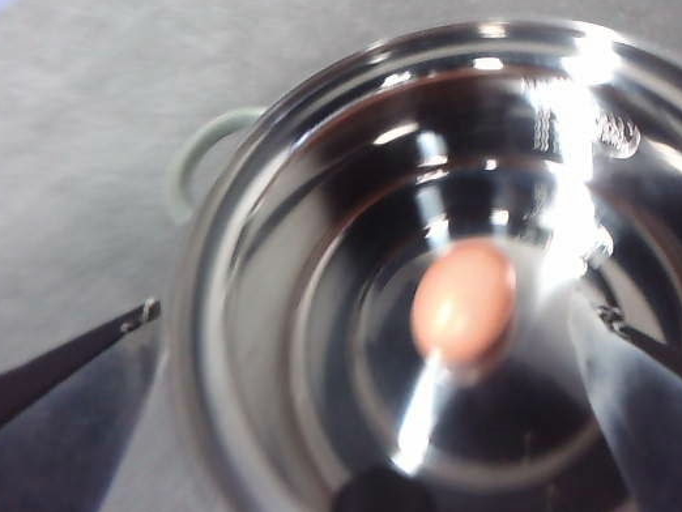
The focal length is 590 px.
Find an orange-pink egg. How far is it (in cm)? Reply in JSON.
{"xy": [465, 299], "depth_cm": 25.6}
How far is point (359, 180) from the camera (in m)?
0.29
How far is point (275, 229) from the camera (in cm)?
25.6
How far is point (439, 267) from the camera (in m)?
0.27
